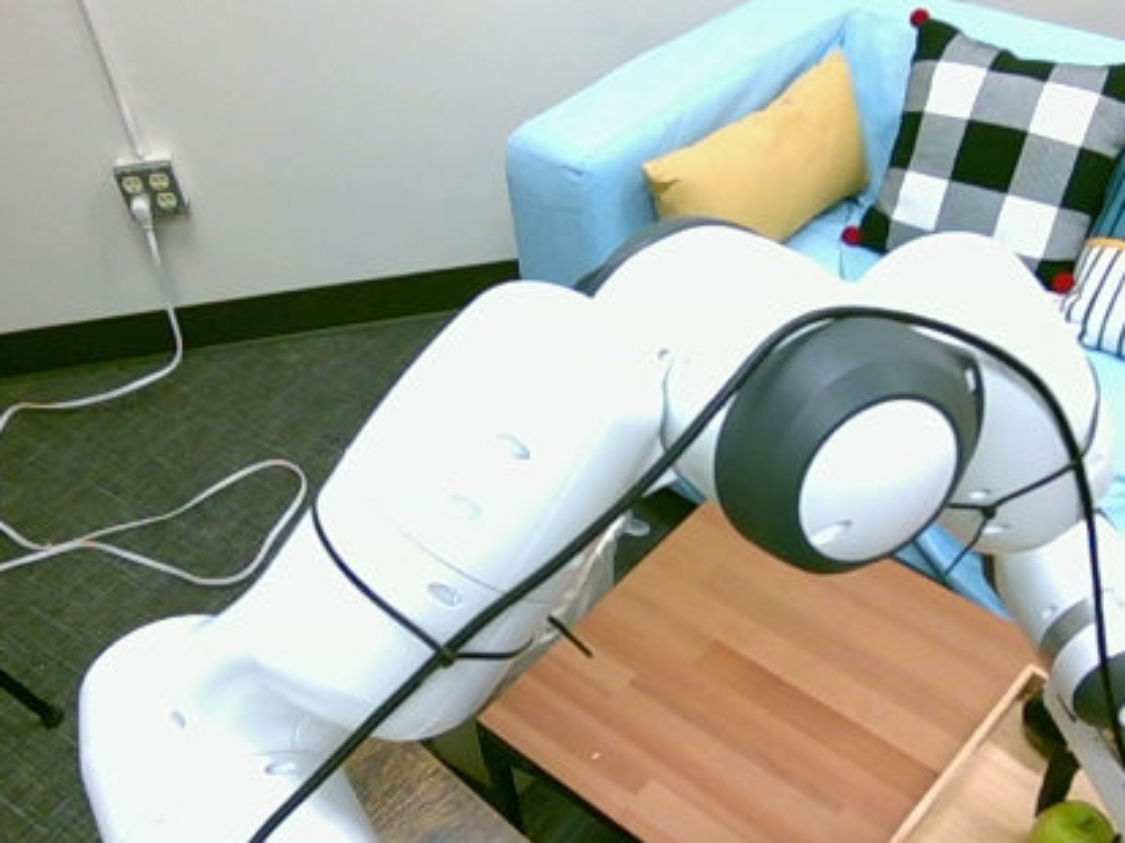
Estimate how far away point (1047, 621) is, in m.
0.729
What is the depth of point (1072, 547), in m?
0.742
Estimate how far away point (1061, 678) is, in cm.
71.8
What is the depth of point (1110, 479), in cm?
54.6
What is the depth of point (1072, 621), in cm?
71.2
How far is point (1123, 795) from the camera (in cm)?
83.2
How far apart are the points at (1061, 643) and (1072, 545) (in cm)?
7.3
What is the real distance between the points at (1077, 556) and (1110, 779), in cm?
22.2
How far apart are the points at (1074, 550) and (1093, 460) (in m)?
0.231
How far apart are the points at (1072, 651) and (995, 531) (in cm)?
20.4
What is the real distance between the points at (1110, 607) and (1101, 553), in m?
0.050
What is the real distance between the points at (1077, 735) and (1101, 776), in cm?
4.2
